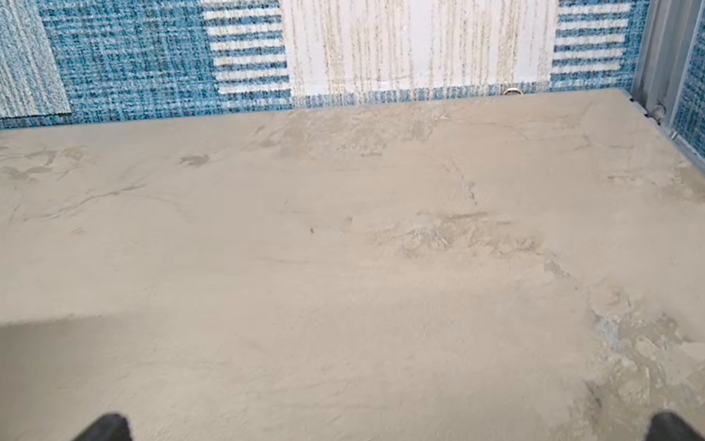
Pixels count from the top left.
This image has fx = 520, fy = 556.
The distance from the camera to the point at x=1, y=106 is 50.7 centimetres.
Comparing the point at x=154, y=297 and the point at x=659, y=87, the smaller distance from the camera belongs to the point at x=154, y=297.
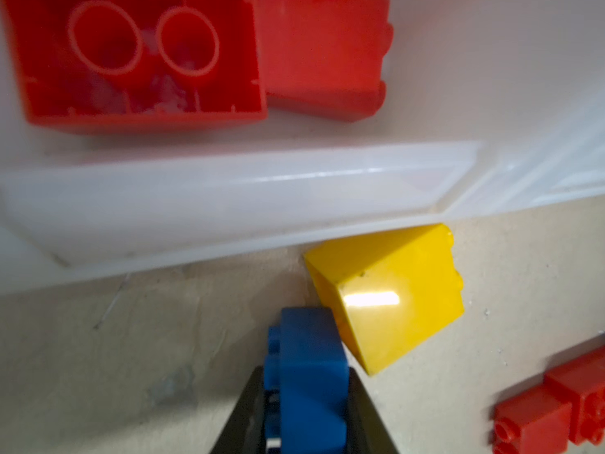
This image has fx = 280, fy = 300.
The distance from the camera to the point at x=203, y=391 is 10.2 centimetres.
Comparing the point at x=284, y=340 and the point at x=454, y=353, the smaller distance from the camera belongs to the point at x=284, y=340.
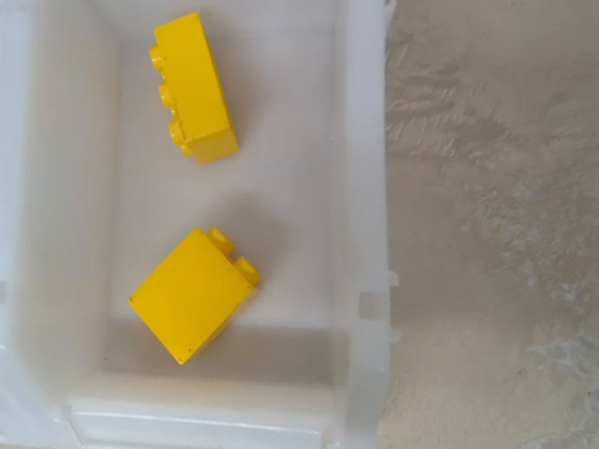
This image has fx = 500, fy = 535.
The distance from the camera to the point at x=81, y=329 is 18.6 centimetres.
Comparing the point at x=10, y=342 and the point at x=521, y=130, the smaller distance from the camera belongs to the point at x=10, y=342.
